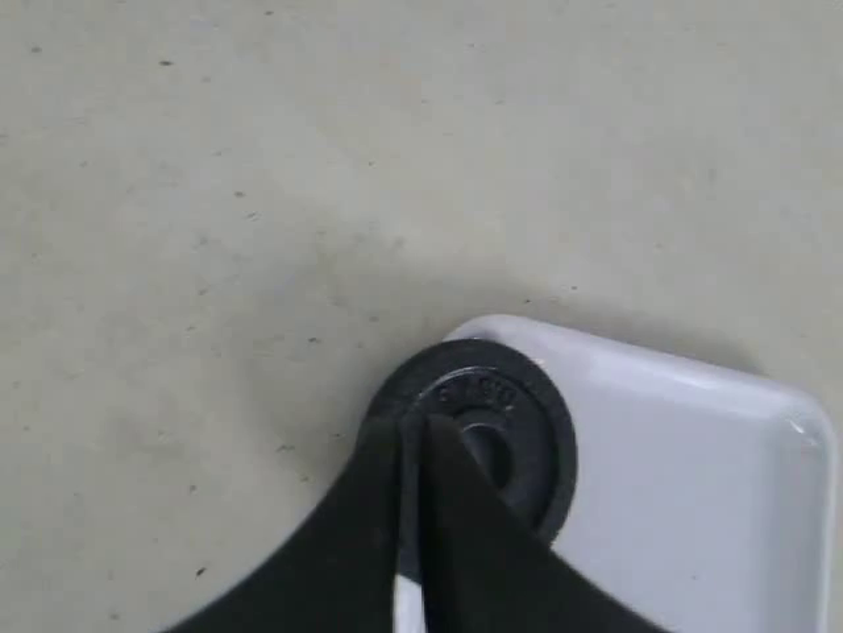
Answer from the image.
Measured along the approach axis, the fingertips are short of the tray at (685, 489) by 137 mm.
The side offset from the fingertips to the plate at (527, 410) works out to 44 mm right.
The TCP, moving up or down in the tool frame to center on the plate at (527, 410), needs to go 62 mm down.
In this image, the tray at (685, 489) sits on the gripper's right.
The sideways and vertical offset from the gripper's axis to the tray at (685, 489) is 120 mm right and 113 mm down.
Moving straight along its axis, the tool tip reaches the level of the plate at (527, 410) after 120 mm.
